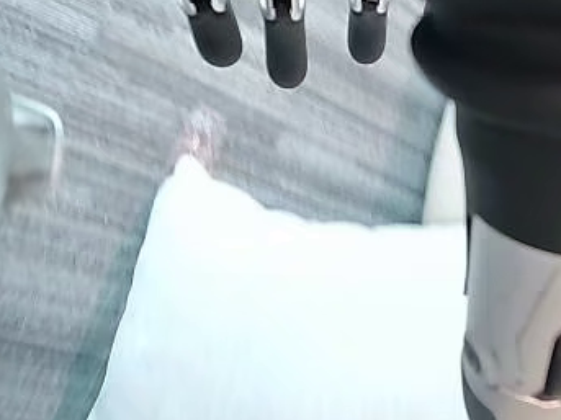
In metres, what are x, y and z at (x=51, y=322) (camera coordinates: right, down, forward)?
(-0.184, 0.091, 0.460)

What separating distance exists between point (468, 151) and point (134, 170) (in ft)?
1.527

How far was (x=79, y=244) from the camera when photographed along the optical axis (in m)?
0.473

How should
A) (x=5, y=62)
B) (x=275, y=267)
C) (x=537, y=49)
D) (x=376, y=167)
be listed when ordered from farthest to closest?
(x=376, y=167)
(x=5, y=62)
(x=275, y=267)
(x=537, y=49)

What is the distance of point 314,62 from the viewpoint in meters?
0.596

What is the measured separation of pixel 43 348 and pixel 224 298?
0.184m

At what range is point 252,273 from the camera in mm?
366

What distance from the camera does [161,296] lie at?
0.403 m

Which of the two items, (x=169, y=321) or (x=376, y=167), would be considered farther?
(x=376, y=167)

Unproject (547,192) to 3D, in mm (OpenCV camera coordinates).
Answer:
(32, -2, 55)

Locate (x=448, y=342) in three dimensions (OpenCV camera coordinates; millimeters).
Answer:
(100, 79, 289)

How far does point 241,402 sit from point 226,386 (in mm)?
15

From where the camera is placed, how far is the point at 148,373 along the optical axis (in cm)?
37.3

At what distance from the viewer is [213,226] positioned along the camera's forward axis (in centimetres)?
41.8

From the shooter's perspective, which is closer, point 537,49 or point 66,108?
point 537,49

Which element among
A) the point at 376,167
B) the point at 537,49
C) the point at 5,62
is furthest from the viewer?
the point at 376,167

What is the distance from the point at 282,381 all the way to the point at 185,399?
0.222 ft

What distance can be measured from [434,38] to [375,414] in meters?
0.269

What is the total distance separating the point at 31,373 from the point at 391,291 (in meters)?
0.308

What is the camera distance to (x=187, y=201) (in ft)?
1.506

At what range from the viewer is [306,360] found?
31.6 cm

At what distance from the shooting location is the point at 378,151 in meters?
0.624

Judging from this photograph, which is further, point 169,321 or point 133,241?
point 133,241
